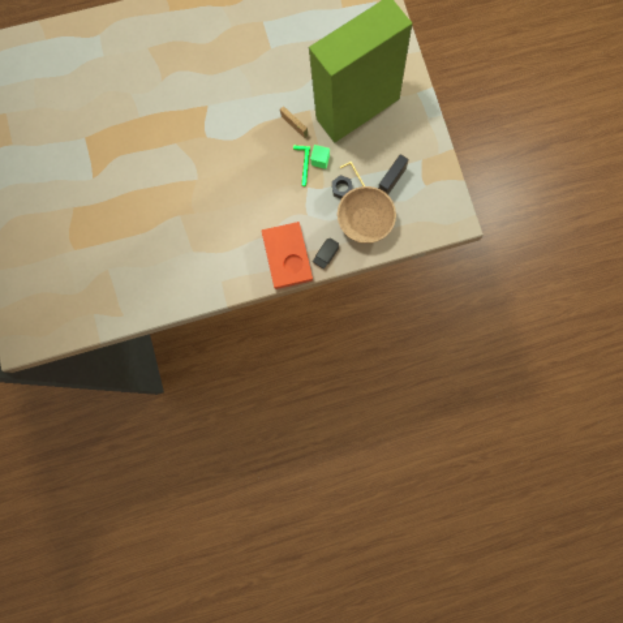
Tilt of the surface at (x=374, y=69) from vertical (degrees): 0
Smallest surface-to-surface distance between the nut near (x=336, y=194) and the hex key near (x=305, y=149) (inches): 1.6
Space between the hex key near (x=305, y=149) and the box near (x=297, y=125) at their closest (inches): 0.6
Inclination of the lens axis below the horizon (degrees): 80
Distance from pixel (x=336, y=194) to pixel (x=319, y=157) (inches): 2.6
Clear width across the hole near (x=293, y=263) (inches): 1.2
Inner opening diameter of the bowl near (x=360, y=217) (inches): 3.4
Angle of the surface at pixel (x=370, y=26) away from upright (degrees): 90
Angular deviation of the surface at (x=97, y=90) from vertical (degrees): 90
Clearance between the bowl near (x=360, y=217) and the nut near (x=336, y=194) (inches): 0.4
